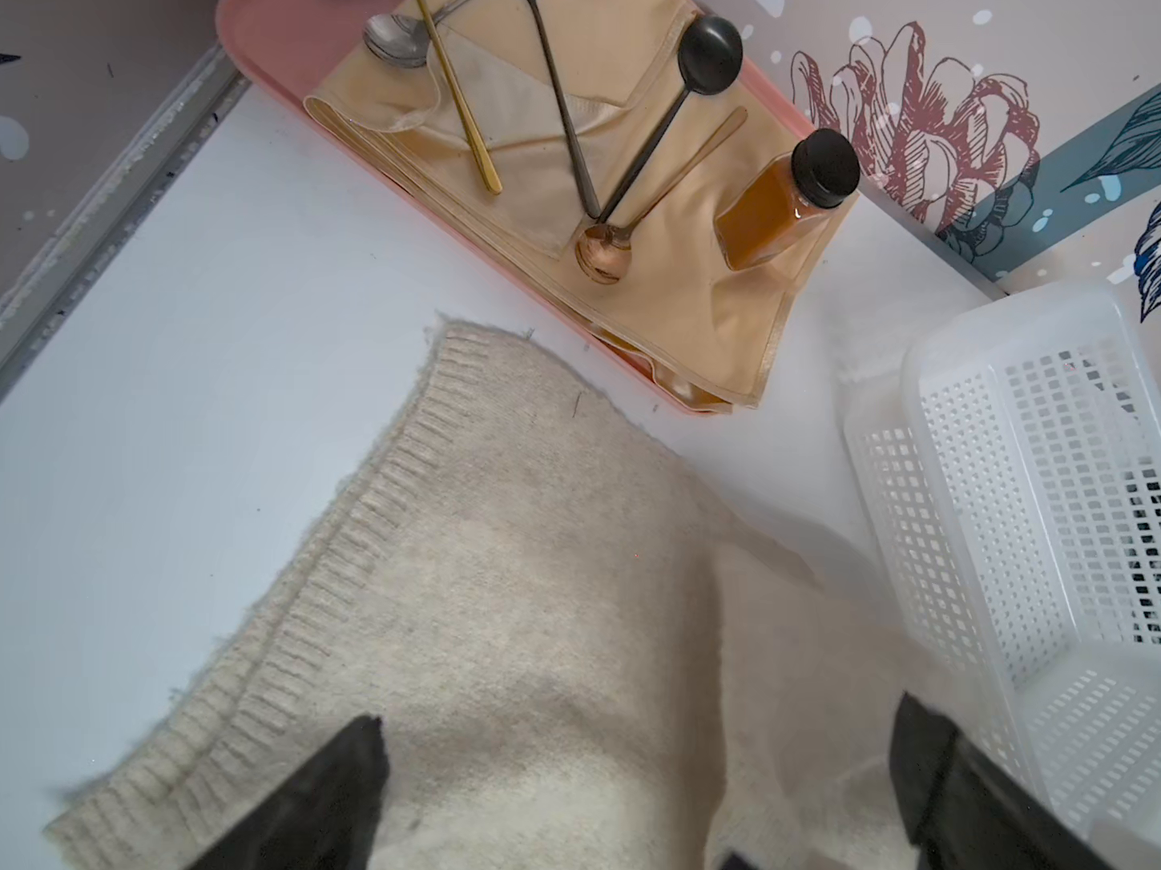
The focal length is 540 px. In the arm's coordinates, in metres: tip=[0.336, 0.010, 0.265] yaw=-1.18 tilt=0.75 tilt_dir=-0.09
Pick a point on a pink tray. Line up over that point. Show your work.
Pink tray: at (266, 17)
Where the gripper would land: (475, 593)
Gap right in the picture ~ -0.135 m
Gap up in the picture ~ 0.312 m
Picture right, in the arm's axes = (cos(yaw), sin(yaw)) = (cos(-1.18), sin(-1.18)) = (0.381, -0.925)
Picture up, in the arm's axes = (-sin(yaw), cos(yaw)) = (0.925, 0.381)
Move = gap right * picture right + gap up * picture up = -0.135 * (0.381, -0.925) + 0.312 * (0.925, 0.381) = (0.237, 0.244) m
Goal = tip + move = (0.336, 0.010) + (0.237, 0.244) = (0.573, 0.254) m
Length of the move = sqrt(0.237**2 + 0.244**2) = 0.340 m
Lined up to begin with (within 0.02 m)? 0.340 >= 0.02, so no
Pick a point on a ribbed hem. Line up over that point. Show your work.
Ribbed hem: at (342, 541)
Where the gripper would land: (475, 593)
Gap right in the picture ~ -0.073 m
Gap up in the picture ~ 0.029 m
Picture right, in the arm's axes = (cos(yaw), sin(yaw)) = (cos(-1.18), sin(-1.18)) = (0.381, -0.925)
Picture up, in the arm's axes = (-sin(yaw), cos(yaw)) = (0.925, 0.381)
Move = gap right * picture right + gap up * picture up = -0.073 * (0.381, -0.925) + 0.029 * (0.925, 0.381) = (-0.001, 0.079) m
Goal = tip + move = (0.336, 0.010) + (-0.001, 0.079) = (0.335, 0.089) m
Length of the move = sqrt((-0.001)**2 + 0.079**2) = 0.079 m
Lined up to begin with (within 0.02 m)? 0.079 >= 0.02, so no
